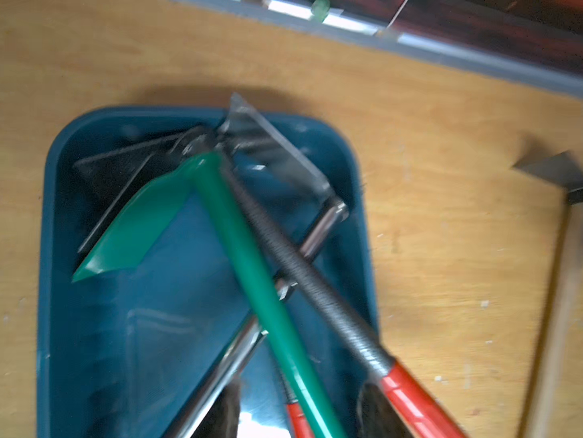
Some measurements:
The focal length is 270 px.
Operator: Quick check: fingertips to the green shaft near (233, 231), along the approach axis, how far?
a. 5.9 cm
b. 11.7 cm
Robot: b
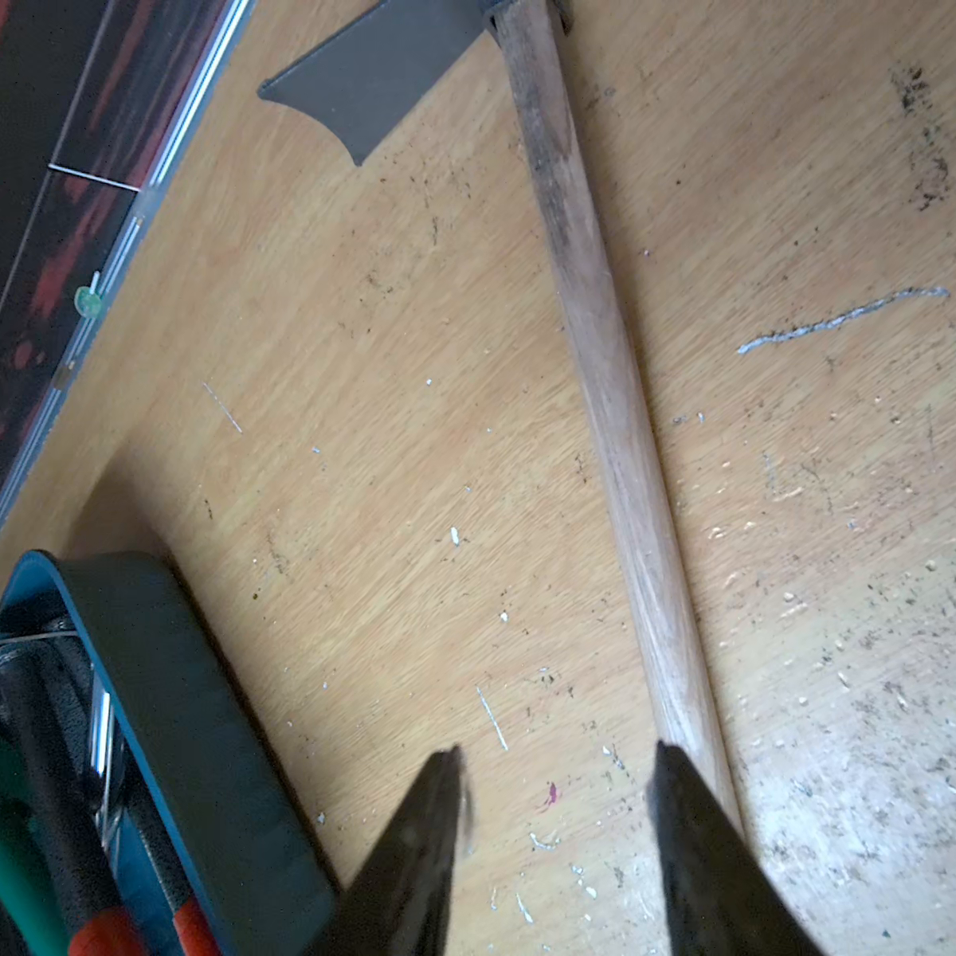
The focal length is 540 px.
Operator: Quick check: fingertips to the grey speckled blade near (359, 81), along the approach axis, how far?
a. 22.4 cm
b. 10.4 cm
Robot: a
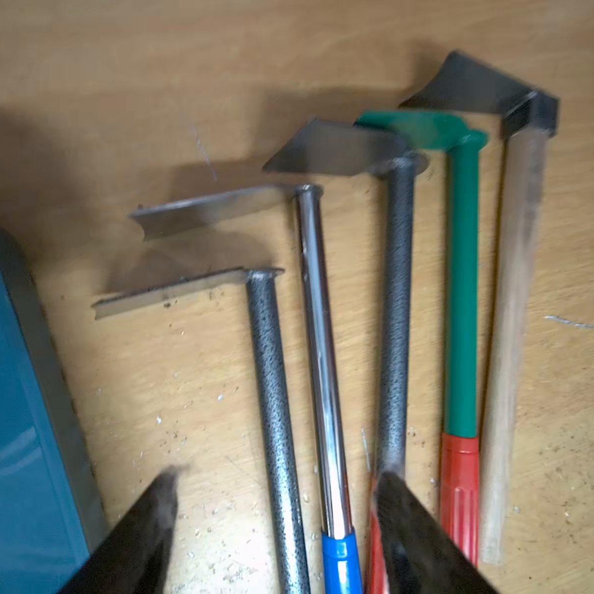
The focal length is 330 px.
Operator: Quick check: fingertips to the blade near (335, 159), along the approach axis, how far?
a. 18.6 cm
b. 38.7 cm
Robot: a
